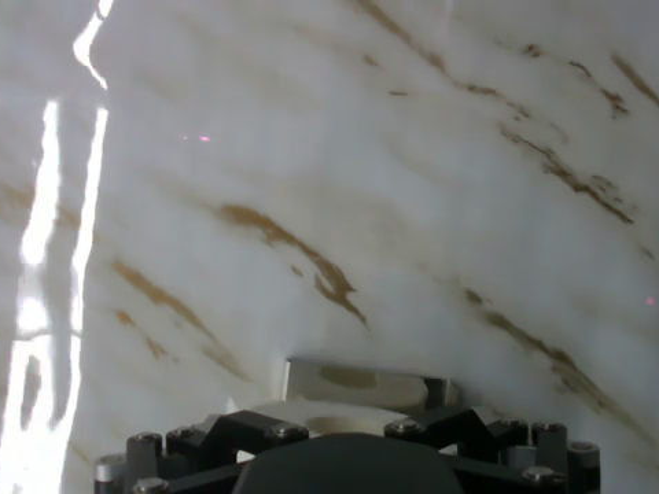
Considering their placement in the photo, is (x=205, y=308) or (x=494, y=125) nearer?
(x=494, y=125)

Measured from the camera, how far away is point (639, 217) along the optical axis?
333mm

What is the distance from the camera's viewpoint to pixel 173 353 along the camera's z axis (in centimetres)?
37.4

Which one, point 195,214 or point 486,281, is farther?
point 195,214

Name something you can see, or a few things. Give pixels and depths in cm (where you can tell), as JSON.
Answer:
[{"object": "shelf", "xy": [360, 382], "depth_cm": 35.7}, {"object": "roll", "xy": [312, 410]}]

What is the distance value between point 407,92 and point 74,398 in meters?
0.269

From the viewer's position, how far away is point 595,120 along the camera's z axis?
33.5 centimetres

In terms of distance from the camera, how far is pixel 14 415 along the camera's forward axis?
0.390m

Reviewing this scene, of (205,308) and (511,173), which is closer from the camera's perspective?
(511,173)

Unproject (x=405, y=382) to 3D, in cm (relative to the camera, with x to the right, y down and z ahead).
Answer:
(4.4, 7.7, 35.3)

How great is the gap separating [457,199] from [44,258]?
249 millimetres

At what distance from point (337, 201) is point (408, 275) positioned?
0.194 ft

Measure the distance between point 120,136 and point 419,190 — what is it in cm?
18.0

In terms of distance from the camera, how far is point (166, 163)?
0.371m

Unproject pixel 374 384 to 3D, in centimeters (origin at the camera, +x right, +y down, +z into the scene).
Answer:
(2.6, 7.9, 35.6)

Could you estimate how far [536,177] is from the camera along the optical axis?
340mm

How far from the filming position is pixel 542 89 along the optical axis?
338 millimetres

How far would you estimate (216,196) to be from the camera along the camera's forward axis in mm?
367
